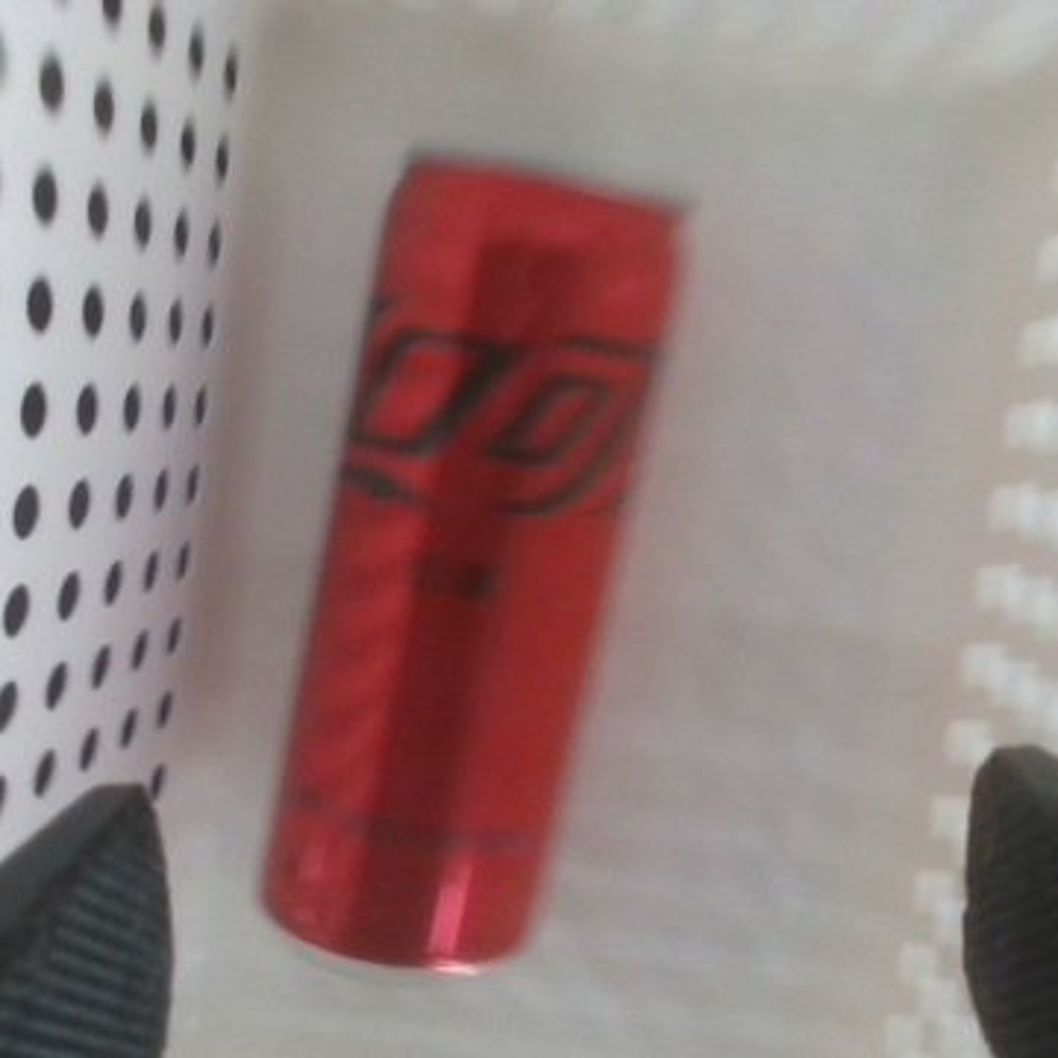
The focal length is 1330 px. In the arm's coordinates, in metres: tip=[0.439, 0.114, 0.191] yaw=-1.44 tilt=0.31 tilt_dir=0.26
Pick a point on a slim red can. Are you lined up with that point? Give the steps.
Slim red can: pixel (477, 559)
Going straight down, the gripper lands at: (593, 638)
Error right in the picture ≈ -0.018 m
Error up in the picture ≈ 0.022 m
Picture right, in the arm's axes = (cos(yaw), sin(yaw)) = (cos(-1.44), sin(-1.44)) = (0.130, -0.991)
Picture up, in the arm's axes = (-sin(yaw), cos(yaw)) = (0.991, 0.130)
Move = error right · picture right + error up · picture up = -0.018 · (0.130, -0.991) + 0.022 · (0.991, 0.130) = (0.019, 0.021) m
Target = tip + move = (0.439, 0.114) + (0.019, 0.021) = (0.458, 0.135) m
Distance to move = √(0.019² + 0.021²) = 0.028 m
Lined up (within 0.02 m)? 0.028 ≥ 0.02, so no
